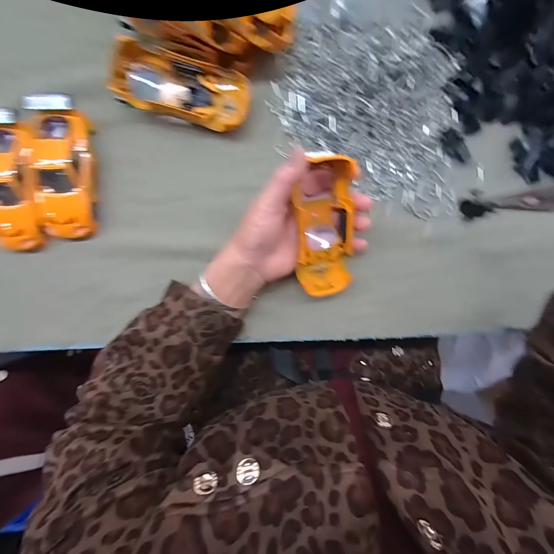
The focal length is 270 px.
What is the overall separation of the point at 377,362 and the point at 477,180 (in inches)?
9.81

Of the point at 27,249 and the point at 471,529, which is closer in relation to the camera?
the point at 471,529

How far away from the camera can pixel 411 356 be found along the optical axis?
40.0 centimetres

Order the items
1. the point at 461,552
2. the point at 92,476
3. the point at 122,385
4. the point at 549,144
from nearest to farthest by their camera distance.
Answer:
1. the point at 461,552
2. the point at 92,476
3. the point at 122,385
4. the point at 549,144

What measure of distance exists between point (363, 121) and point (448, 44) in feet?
0.378

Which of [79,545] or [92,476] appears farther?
[92,476]

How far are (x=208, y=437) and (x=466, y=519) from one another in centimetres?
17.8

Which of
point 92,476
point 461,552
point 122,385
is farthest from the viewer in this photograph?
point 122,385

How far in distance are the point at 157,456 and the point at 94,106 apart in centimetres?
35.0

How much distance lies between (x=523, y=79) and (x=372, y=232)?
0.205 metres

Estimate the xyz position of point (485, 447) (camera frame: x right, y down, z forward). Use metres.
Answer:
(0.161, 0.132, 0.210)

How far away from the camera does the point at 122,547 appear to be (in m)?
0.158

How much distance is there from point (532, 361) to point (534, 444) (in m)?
0.082

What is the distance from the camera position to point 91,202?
0.940 ft

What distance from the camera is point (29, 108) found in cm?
26.4

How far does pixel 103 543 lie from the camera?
0.525ft

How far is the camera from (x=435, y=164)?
0.942ft

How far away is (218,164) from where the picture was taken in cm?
30.7

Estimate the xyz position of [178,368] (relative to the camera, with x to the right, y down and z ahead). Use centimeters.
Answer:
(-9.0, 8.3, 24.6)

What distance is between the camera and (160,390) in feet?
0.810

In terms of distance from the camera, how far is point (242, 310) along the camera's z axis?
0.929 ft

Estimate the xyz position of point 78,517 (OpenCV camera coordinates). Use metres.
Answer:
(-0.126, 0.152, 0.172)

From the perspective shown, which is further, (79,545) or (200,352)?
(200,352)
